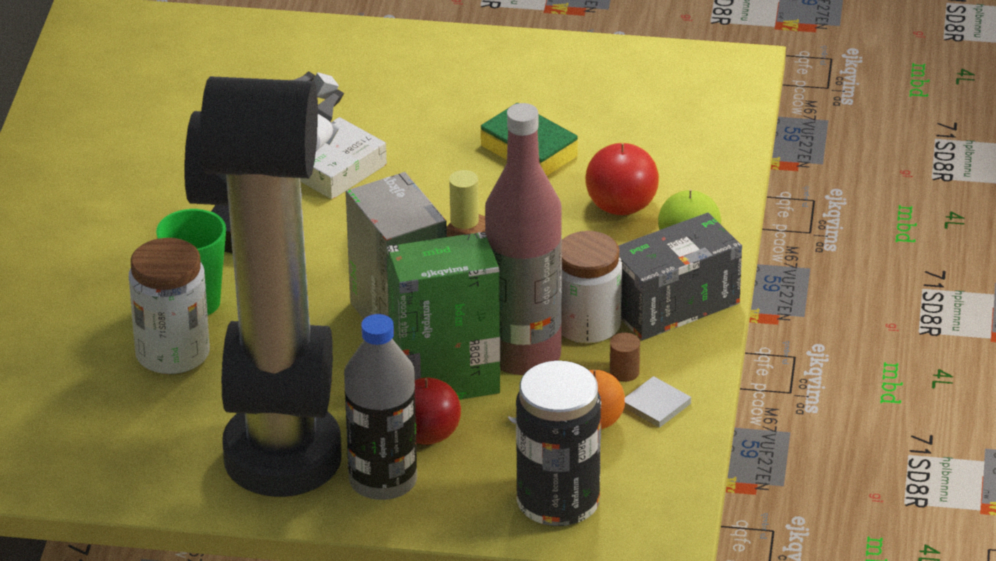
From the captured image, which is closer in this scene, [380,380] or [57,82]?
[380,380]

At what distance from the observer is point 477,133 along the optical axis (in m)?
4.213

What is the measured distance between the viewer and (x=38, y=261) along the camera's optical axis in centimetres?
404.1

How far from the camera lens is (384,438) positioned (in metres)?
3.693

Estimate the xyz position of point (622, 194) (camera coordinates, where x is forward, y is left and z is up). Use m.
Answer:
(4.050, -0.132, 0.090)

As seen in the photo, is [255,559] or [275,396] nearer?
[275,396]

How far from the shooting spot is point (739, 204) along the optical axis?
4108 millimetres

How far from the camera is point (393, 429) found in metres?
3.689

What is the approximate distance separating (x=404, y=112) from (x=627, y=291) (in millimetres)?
445

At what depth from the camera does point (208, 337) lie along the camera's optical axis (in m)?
3.909

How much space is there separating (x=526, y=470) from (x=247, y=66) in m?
0.826

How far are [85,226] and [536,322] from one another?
1.781 feet

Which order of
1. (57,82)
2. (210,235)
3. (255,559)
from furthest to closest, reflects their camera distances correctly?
(255,559), (57,82), (210,235)

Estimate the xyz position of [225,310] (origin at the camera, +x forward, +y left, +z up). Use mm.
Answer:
(3975, 282, -31)

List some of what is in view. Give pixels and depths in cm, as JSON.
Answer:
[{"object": "box", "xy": [447, 311], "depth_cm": 378.4}, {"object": "bottle", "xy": [380, 414], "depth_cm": 367.4}]

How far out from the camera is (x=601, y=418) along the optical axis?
3.790 metres

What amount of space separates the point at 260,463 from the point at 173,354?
0.197 m

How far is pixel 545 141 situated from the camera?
163.45 inches
